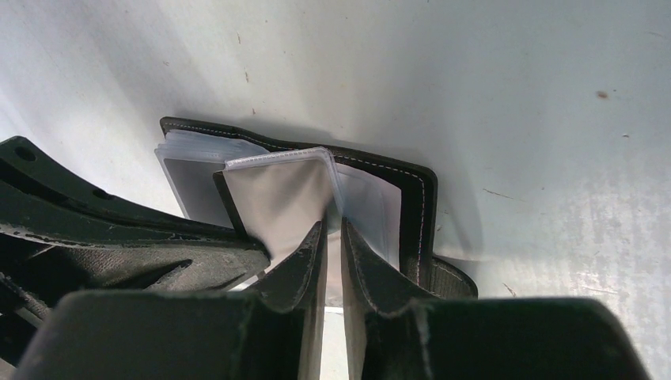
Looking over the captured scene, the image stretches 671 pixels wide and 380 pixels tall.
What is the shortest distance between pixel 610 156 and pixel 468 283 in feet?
0.212

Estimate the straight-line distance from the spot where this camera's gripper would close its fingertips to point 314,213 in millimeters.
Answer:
12

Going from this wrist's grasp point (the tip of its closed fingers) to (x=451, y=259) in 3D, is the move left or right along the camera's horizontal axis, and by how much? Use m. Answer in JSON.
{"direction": "right", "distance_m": 0.045}

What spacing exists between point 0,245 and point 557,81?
0.188 metres

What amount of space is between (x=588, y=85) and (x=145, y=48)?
18.9cm

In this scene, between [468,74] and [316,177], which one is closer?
[468,74]

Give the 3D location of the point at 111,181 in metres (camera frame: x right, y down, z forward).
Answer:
(-0.208, -0.008, 0.310)

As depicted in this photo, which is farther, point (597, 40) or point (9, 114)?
point (9, 114)

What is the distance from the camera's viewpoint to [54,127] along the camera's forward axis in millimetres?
325

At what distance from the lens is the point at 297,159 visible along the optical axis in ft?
0.458

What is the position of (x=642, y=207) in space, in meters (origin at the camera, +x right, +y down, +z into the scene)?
(0.078, 0.005, 0.087)

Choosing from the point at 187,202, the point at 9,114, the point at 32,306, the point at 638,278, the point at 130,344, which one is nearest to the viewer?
the point at 130,344

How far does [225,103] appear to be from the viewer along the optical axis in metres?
0.160

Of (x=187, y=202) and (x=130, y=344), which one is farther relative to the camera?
(x=187, y=202)

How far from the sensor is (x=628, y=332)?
0.106 metres

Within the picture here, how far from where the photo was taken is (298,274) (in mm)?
88

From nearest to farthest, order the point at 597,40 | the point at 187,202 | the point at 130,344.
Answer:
the point at 130,344 → the point at 597,40 → the point at 187,202

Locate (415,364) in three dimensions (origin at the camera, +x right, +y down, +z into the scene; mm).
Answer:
(7, 17, 33)

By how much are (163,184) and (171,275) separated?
0.112m

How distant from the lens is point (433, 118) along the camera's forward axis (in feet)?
0.348

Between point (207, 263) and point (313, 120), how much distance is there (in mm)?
87

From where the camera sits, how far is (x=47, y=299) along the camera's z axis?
13.3 centimetres

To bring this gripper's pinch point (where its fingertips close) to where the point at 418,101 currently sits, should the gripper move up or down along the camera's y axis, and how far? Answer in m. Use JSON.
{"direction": "up", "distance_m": 0.044}

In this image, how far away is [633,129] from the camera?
7.9 centimetres

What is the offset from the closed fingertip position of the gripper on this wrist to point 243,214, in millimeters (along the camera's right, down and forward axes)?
(-45, -5, 19)

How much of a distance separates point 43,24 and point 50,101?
0.095 metres

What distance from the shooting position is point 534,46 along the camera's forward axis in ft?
0.268
